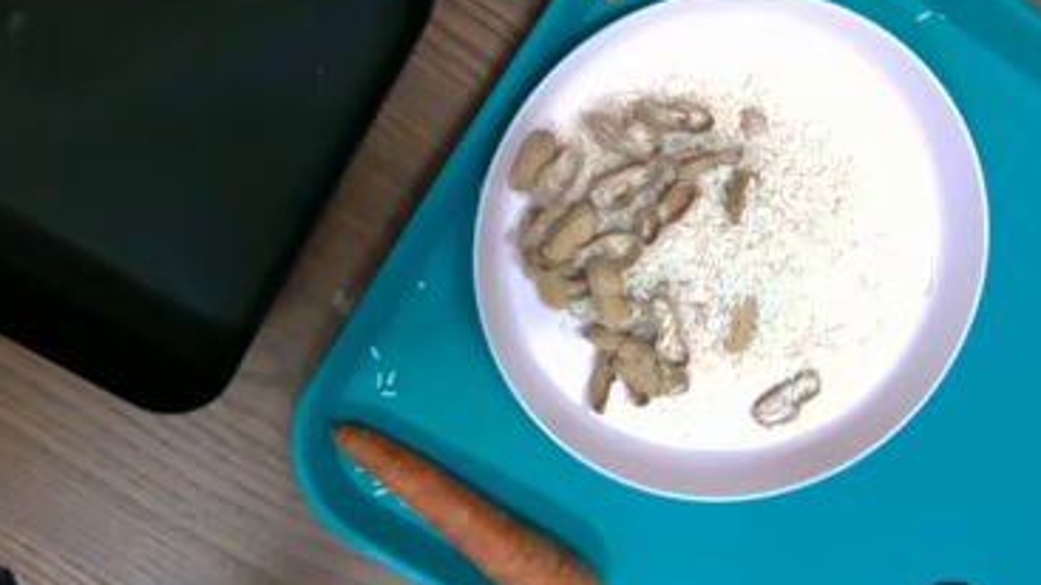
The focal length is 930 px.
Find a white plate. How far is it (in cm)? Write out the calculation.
Pixel: (812, 49)
Edge pixels: (475, 244), (985, 244)
Size in the image = 985 - 475 = 510 px
Physical size ≈ 18.8 cm
Depth = focal length × physical size / size in the image = 930 × 18.8 / 510 = 34.3 cm
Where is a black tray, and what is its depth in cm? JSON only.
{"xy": [24, 21], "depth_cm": 33.0}
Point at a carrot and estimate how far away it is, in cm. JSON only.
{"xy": [529, 563], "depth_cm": 35.0}
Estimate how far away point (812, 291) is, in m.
0.348
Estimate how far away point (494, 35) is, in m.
0.337
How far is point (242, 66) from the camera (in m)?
0.334
